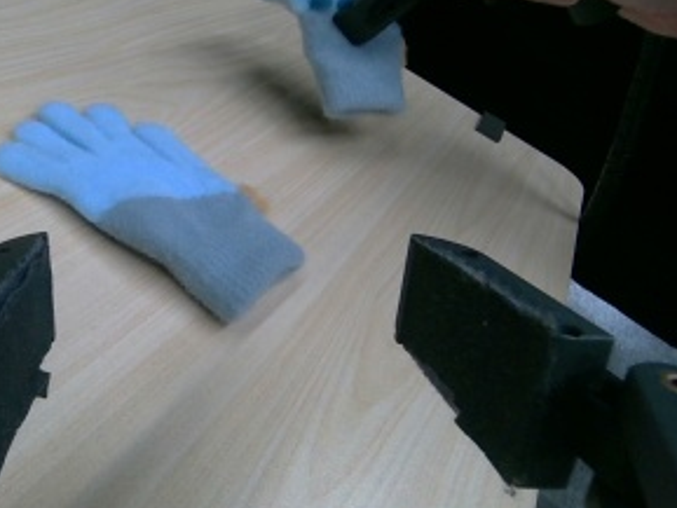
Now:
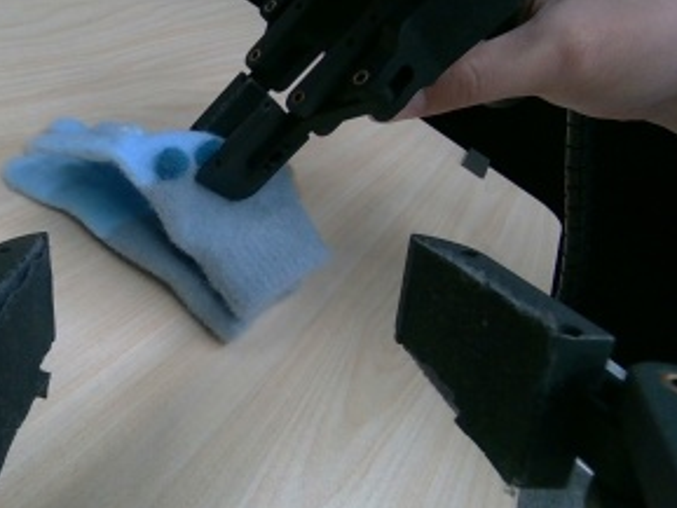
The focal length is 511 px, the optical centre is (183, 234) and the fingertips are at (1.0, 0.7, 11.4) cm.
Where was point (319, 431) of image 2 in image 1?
[327, 413]
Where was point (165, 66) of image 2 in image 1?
[159, 42]
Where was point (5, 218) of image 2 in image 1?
out of view
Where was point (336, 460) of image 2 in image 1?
[345, 442]
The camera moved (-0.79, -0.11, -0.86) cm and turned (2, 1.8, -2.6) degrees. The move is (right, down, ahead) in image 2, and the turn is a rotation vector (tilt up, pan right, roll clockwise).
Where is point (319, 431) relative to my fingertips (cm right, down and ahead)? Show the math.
Match in image 1: (327, 413)
Lens distortion: small
With the camera's turn undone = (327, 413) rotated by (-2, -1.8, 2.6) degrees = (303, 438)
Disparity in x = 303 - 319 = -16 px
Pixels from centre = 303 - 183 = 120 px
Depth = (focal length · move right - pixels from centre · move ahead) / disparity = (511 · (-0.79) - 120 · (-0.86)) / (-16) = (-403.69 - (-103.2)) / (-16) = -300.49 / (-16) = 18.8 cm
Right of the camera = (x - centre x) · depth / focal length = (319 - 183) · 18.8 / 511 = 5.0 cm
Down from the camera = (y - centre y) · depth / focal length = (431 - 234) · 18.8 / 511 = 7.2 cm
Offset = (right, down, depth) - fingertips = (5.0, 7.2, 18.8) - (1.0, 0.7, 11.4) = (4.0, 6.5, 7.4) cm
Would the fingertips close on that exact spot? no
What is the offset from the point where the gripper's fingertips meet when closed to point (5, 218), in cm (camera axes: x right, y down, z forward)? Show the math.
Match in image 1: out of view, so can't triangulate
Depth by eye ≈ 20.4 cm
Right of the camera = (x - centre x) · depth / focal length = (5 - 183) · 20.4 / 511 = -7.1 cm
Down from the camera = (y - centre y) · depth / focal length = (218 - 234) · 20.4 / 511 = -0.6 cm
Offset = (right, down, depth) - fingertips = (-7.1, -0.6, 20.4) - (1.0, 0.7, 11.4) = (-8.1, -1.3, 9.0) cm
Would the fingertips close on that exact spot? no
